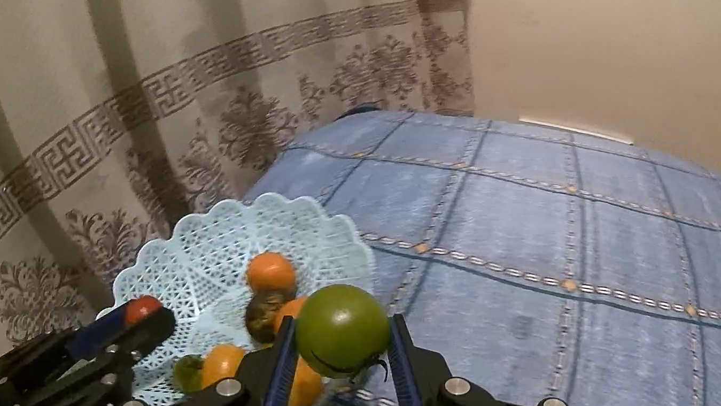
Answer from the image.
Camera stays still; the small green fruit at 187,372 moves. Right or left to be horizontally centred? right
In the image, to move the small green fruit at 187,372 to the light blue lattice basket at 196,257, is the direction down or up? up
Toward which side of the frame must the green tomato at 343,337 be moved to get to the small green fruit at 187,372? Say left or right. left
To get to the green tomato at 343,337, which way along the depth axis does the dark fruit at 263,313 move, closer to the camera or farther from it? closer
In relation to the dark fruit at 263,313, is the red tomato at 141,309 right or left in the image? left
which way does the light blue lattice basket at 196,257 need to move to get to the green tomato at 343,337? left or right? right
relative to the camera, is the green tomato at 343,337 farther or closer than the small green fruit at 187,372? closer
